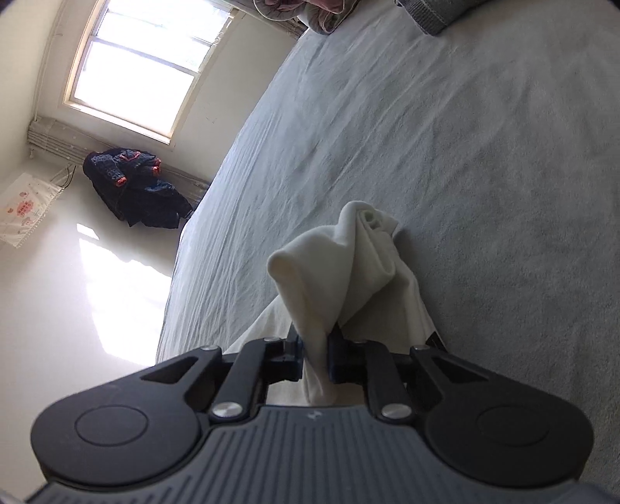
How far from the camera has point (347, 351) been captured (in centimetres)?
9.6

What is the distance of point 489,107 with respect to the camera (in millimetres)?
151

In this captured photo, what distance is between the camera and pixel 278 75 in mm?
1054

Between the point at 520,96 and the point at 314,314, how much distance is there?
186 mm

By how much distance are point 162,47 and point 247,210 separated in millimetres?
2367

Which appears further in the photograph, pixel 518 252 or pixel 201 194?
pixel 201 194

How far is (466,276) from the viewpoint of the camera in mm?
137

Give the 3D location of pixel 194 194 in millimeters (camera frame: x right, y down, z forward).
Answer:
(-1146, -599, 2580)

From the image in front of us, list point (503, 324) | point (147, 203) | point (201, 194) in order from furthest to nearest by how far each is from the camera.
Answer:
point (201, 194), point (147, 203), point (503, 324)

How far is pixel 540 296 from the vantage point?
9.8 cm

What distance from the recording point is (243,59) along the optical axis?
188.2cm

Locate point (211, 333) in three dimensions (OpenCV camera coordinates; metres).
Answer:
(-0.194, 0.147, 0.517)

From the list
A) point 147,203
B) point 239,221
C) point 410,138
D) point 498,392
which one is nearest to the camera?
point 498,392

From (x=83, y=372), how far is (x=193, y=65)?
2.532 metres

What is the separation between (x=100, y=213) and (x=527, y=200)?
2.922 meters

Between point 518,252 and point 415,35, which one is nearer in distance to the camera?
point 518,252

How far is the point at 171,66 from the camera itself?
6.135 ft

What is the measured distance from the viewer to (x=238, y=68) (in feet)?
6.341

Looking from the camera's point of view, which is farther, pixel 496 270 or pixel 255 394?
pixel 496 270

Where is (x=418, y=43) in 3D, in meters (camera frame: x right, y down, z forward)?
(0.119, -0.240, 0.243)

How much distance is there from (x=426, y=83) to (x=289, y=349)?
9.96 inches

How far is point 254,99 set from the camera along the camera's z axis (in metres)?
2.142

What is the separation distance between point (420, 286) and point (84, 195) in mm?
3027
